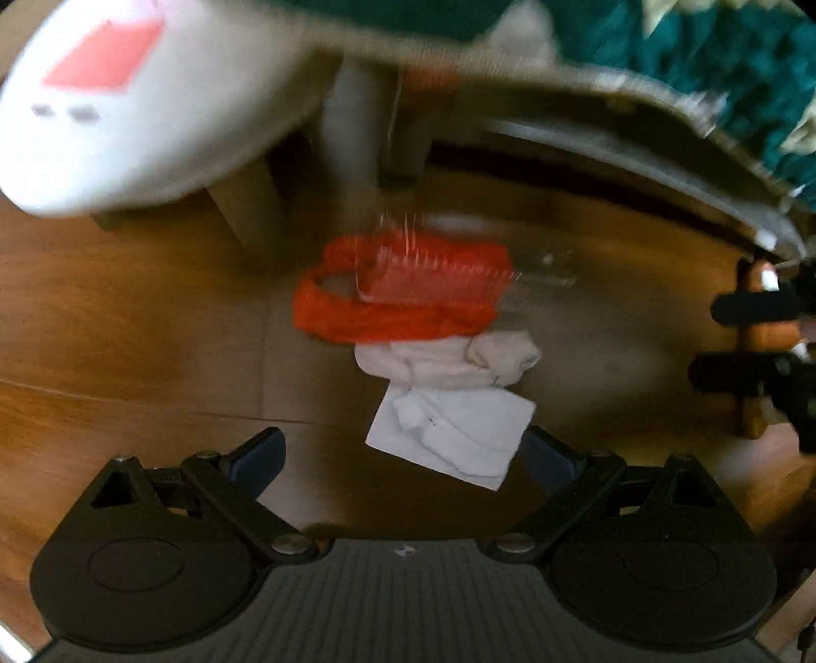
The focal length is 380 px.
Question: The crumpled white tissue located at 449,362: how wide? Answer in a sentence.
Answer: A gripper closing on the crumpled white tissue located at 449,362 needs an opening of about 4.1 cm.

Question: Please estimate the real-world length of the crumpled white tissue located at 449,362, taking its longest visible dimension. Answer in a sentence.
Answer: Measured along its longest side, the crumpled white tissue located at 449,362 is about 14.8 cm.

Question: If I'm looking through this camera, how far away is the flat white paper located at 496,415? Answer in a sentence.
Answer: The distance between the lens and the flat white paper located at 496,415 is 31.5 cm.

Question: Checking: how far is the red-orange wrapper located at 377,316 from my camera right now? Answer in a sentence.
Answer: In this image, the depth of the red-orange wrapper located at 377,316 is roughly 28.0 cm.

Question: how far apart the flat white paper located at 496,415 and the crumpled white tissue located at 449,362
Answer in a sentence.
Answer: The distance from the flat white paper located at 496,415 to the crumpled white tissue located at 449,362 is 6.6 cm.

